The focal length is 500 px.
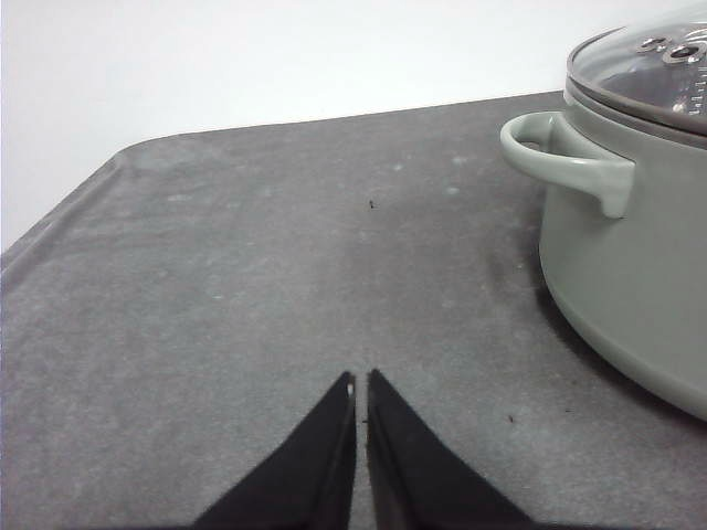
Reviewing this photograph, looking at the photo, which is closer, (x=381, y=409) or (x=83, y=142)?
(x=381, y=409)

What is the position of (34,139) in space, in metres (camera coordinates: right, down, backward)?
(-0.476, -0.178, -0.721)

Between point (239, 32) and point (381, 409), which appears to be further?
point (239, 32)

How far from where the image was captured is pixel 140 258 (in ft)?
1.42

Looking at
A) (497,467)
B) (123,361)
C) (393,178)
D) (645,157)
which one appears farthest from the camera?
(393,178)

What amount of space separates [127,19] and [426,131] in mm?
411

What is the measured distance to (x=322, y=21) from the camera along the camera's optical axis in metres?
0.65

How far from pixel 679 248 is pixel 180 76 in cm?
66.9

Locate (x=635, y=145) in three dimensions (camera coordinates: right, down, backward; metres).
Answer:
(0.103, -0.046, -0.195)

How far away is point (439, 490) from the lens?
6.5 cm

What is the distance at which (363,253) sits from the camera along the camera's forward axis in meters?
0.40

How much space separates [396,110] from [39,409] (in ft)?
1.87

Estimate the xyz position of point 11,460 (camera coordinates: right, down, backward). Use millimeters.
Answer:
(-187, 104, -263)

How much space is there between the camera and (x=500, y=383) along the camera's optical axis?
271mm

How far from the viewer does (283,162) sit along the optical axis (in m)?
0.59

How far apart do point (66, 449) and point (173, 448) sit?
60 millimetres

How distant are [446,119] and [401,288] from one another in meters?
0.37

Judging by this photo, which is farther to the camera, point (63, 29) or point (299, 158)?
point (63, 29)

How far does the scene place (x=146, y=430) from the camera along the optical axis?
0.27m

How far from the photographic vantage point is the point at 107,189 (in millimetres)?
583

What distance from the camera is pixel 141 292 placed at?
38.8 centimetres

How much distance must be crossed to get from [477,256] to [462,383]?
129 mm

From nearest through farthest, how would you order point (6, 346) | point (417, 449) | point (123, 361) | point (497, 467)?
point (417, 449), point (497, 467), point (123, 361), point (6, 346)
